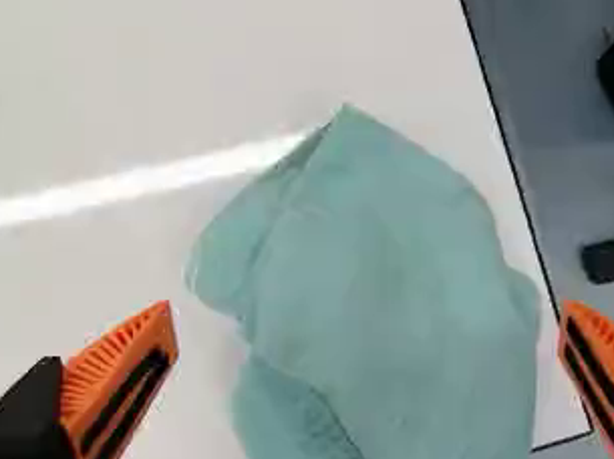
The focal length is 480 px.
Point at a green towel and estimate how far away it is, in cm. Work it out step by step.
Pixel: (363, 276)
Edges: (235, 427), (508, 267)
Size in the image = sqrt((508 - 235)^2 + (427 - 267)^2) = 316 px
Real size: about 16.4 cm
Depth = focal length * real size / size in the image = 480 * 16.4 / 316 = 24.9 cm
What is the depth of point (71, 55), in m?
0.290
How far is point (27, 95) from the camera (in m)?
0.288
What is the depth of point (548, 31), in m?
1.108
